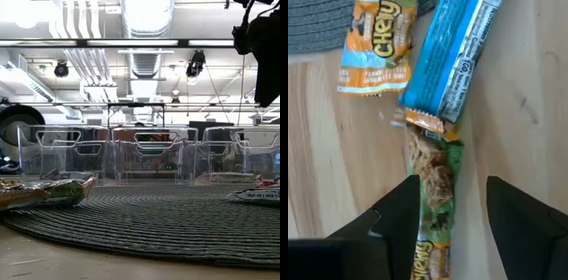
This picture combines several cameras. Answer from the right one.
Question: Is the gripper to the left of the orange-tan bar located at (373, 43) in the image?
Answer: no

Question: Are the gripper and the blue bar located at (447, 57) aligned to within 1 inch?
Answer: no

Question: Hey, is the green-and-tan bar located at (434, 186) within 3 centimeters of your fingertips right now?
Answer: no

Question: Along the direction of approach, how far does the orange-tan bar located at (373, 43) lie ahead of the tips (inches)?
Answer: 2 inches forward.

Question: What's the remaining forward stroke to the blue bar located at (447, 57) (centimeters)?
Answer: Close to 6 centimeters.

